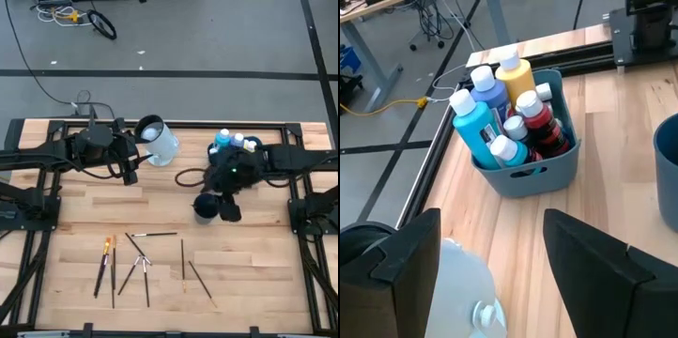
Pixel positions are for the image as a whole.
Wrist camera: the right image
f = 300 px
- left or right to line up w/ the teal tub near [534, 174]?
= right
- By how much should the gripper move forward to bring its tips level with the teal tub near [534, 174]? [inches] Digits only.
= 10.7
